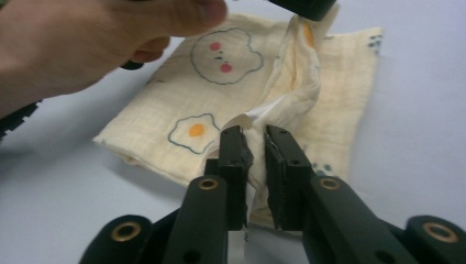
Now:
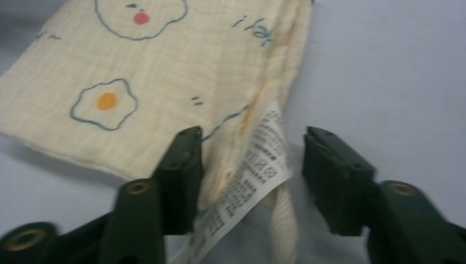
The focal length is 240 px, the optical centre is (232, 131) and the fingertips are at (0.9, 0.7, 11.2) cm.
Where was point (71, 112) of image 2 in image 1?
[169, 137]
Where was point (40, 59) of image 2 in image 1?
[149, 95]
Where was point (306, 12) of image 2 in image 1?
[370, 62]
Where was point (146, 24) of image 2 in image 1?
[229, 73]
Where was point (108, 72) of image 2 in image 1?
[198, 107]
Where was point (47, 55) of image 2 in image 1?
[155, 93]
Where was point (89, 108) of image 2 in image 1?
[182, 135]
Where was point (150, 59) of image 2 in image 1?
[231, 100]
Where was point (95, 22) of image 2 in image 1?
[190, 70]
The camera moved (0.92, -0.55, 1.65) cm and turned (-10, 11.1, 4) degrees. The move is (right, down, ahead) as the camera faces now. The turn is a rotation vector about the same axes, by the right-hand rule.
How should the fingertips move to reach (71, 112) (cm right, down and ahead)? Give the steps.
Same point in image 1: (169, 137)
Lens distortion: small
Corrected for the turn = (169, 137) rotated by (10, -11.1, -4) degrees = (114, 100)
Shift in x = 114 - 71 = 43 px
Pixels from centre = 114 - 232 = -118 px
Depth = (focal length · move right - pixels from centre · move ahead) / shift = (240 · 0.92 - (-118) · 1.65) / 43 = (220.8 - (-194.7)) / 43 = 415.5 / 43 = 9.7 cm
Right of the camera = (x - centre x) · depth / focal length = (71 - 232) · 9.7 / 240 = -6.5 cm
Down from the camera = (y - centre y) · depth / focal length = (112 - 131) · 9.7 / 240 = -0.8 cm
From the fingertips = (right, down, depth) - fingertips = (-6.5, -0.8, 9.7) - (0.9, 0.7, 11.2) = (-7.4, -1.5, -1.5) cm
Is that point where the fingertips would close? no
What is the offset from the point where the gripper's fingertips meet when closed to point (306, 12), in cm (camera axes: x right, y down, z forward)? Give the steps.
Same point in image 1: (370, 62)
Lens distortion: small
Corrected for the turn = (370, 62) rotated by (10, -11.1, -4) degrees = (314, 14)
Shift in x = 314 - 306 = 8 px, too small to triangulate
Depth by eye ≈ 12.7 cm
Right of the camera = (x - centre x) · depth / focal length = (306 - 232) · 12.7 / 240 = 3.9 cm
Down from the camera = (y - centre y) · depth / focal length = (12 - 131) · 12.7 / 240 = -6.3 cm
From the fingertips = (right, down, depth) - fingertips = (3.9, -6.3, 12.7) - (0.9, 0.7, 11.2) = (3.0, -7.0, 1.5) cm
Is that point where the fingertips would close? no
